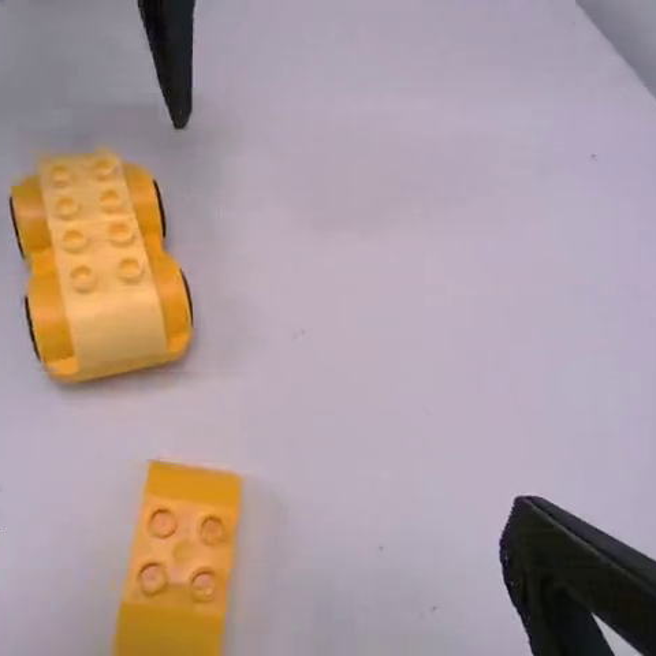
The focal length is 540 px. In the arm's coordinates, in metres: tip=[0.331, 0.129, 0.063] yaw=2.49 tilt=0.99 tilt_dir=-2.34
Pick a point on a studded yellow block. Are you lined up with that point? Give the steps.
Studded yellow block: at (172, 608)
Spot straight below the gripper: (207, 578)
Offset right in the picture ≈ -0.010 m
Offset up in the picture ≈ -0.009 m
Picture right, in the arm's axes = (cos(yaw), sin(yaw)) = (cos(2.49), sin(2.49)) = (-0.795, 0.606)
Picture up, in the arm's axes = (-sin(yaw), cos(yaw)) = (-0.606, -0.795)
Move = offset right * picture right + offset up * picture up = -0.010 * (-0.795, 0.606) + (-0.009) * (-0.606, -0.795) = (0.013, 0.001) m
Target = tip + move = (0.331, 0.129) + (0.013, 0.001) = (0.344, 0.130) m
Length of the move = sqrt(0.013^2 + 0.001^2) = 0.013 m
Lined up (within 0.02 m)? 0.013 < 0.02, so yes
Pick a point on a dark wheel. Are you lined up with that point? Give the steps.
Dark wheel: at (30, 321)
Spot straight below the gripper: (207, 578)
Offset right in the picture ≈ -0.068 m
Offset up in the picture ≈ 0.084 m
Picture right, in the arm's axes = (cos(yaw), sin(yaw)) = (cos(2.49), sin(2.49)) = (-0.795, 0.606)
Picture up, in the arm's axes = (-sin(yaw), cos(yaw)) = (-0.606, -0.795)
Move = offset right * picture right + offset up * picture up = -0.068 * (-0.795, 0.606) + 0.084 * (-0.606, -0.795) = (0.003, -0.108) m
Target = tip + move = (0.331, 0.129) + (0.003, -0.108) = (0.334, 0.021) m
Length of the move = sqrt(0.003^2 + (-0.108)^2) = 0.108 m
Lined up (within 0.02 m)? 0.108 >= 0.02, so no
